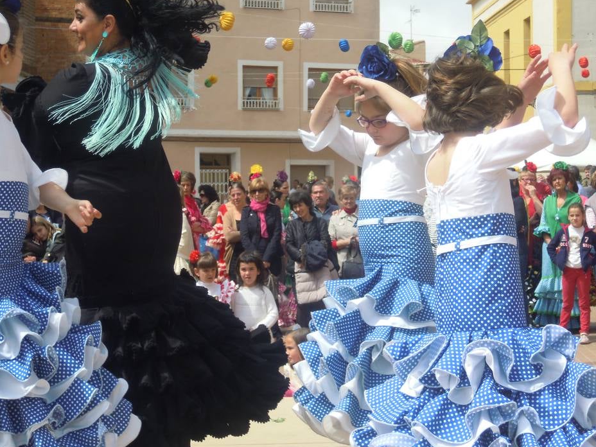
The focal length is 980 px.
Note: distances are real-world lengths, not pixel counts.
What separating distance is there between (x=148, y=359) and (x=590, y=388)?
175 centimetres

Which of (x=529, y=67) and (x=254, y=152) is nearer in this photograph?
(x=529, y=67)

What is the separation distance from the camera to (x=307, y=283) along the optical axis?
31.1 feet

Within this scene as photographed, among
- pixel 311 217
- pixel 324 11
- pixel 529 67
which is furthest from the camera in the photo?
pixel 324 11

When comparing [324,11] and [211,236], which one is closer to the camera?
[211,236]

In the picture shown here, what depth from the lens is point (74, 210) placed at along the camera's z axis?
337 centimetres

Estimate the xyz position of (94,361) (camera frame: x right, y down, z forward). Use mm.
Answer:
(-698, 473, 3367)

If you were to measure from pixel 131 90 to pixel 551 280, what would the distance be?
715 cm

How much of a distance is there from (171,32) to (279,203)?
1004 cm

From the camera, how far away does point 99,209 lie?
3.90m

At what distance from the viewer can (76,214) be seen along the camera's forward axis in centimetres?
335

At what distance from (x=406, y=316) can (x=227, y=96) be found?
2567 cm

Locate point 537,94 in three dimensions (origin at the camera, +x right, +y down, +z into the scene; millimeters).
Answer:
(846, -456, 3470)

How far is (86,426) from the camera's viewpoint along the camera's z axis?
320cm

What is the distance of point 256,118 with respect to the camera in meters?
29.5

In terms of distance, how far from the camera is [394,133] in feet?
14.6

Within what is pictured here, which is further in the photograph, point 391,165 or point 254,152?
point 254,152

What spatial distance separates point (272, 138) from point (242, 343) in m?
25.5

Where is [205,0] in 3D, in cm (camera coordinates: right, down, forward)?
(-41, -98, 434)

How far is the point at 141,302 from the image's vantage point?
13.1 ft

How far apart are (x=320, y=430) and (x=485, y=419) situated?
4.54 ft

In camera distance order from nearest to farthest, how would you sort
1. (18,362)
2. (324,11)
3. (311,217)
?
(18,362) → (311,217) → (324,11)

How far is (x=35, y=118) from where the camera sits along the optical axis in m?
3.93
